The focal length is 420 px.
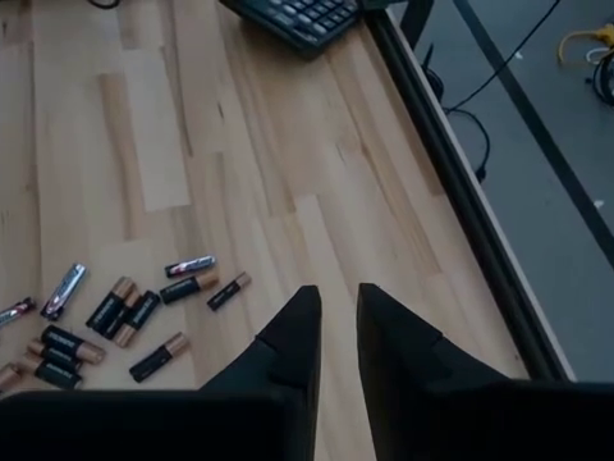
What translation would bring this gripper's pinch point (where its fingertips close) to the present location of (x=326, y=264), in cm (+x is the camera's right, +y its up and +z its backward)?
(1.1, -1.2, -27.3)

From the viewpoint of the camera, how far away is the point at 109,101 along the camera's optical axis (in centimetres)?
42.5

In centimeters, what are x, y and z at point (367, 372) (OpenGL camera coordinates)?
(1.3, -3.0, -9.0)

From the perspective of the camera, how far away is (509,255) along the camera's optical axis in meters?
0.39

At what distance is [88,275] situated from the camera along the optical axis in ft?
1.14

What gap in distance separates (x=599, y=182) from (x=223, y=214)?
1.64 metres

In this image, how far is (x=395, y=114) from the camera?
18.41 inches

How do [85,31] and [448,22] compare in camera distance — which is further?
[448,22]

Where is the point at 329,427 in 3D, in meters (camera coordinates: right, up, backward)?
(0.017, -0.154, -0.326)

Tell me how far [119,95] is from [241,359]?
0.44m

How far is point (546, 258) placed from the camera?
1.39 metres

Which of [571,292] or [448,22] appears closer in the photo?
[571,292]

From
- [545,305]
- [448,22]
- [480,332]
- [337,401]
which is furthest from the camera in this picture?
[448,22]

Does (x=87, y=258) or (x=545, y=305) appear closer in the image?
(x=87, y=258)

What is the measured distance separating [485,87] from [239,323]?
167.1 centimetres

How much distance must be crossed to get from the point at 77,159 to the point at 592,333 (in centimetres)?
147.3

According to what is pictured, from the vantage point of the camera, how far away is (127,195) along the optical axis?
0.39 m

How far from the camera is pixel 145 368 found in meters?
0.32

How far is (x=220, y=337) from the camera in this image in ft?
1.13

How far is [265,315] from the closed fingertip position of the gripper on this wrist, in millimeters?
256

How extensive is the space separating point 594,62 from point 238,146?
1992mm

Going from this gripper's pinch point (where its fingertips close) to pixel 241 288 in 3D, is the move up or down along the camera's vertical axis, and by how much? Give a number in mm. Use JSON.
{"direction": "down", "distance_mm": 31}

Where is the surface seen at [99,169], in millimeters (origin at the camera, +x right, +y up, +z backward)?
(-200, 58, -392)

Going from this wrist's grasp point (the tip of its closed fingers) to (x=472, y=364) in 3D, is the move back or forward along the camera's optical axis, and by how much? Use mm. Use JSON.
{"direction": "back", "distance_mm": 43}

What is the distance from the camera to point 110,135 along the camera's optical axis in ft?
1.34

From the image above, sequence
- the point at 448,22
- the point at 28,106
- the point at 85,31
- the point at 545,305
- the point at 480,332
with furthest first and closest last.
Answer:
the point at 448,22
the point at 545,305
the point at 85,31
the point at 28,106
the point at 480,332

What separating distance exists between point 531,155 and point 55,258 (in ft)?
5.35
